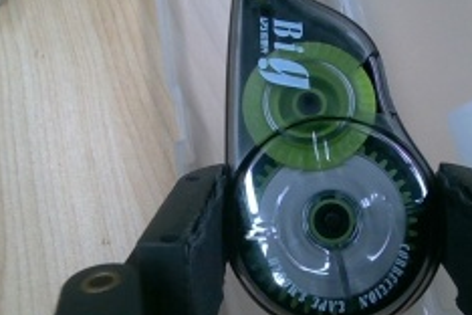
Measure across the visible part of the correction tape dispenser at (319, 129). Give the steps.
True size ≈ 3.8 cm
Endpoints: (226, 129), (404, 129)
Size in pixels = 404 − 226 = 178 px
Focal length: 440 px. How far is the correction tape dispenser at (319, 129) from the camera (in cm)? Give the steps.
Distance = focal length × true size ÷ size in pixels = 440 × 3.8 ÷ 178 = 9.4 cm
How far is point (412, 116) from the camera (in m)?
0.184
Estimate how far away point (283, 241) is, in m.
0.087
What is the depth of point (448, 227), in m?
0.089
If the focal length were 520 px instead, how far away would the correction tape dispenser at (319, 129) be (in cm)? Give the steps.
Distance = focal length × true size ÷ size in pixels = 520 × 3.8 ÷ 178 = 11.1 cm
